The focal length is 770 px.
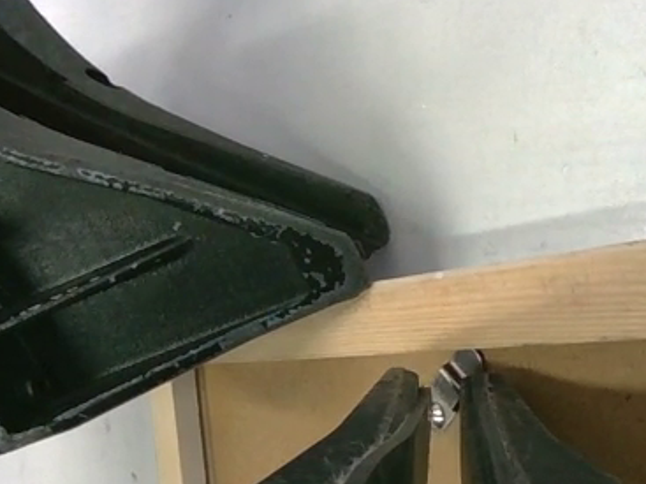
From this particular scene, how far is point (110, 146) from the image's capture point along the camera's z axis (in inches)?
7.40

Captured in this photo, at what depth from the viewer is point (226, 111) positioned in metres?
0.239

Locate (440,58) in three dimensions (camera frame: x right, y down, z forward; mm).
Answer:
(26, -41, 171)

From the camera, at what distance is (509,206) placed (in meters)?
0.155

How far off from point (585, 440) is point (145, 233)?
95 millimetres

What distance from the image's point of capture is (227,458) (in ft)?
0.740

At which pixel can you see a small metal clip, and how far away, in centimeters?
(455, 375), 14.7 centimeters

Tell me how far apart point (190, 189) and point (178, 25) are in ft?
0.395

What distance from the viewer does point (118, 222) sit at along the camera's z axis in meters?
0.162

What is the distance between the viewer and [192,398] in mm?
236

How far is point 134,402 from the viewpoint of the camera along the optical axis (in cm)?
29.2

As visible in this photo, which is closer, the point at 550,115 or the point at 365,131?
the point at 550,115

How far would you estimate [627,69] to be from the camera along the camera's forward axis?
134 mm

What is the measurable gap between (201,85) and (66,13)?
0.365 feet

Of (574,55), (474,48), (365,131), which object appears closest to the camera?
(574,55)

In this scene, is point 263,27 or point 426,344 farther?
point 263,27

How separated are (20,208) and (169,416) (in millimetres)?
95

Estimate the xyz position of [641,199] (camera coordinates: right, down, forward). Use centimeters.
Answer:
(5.7, -0.8, 13.1)
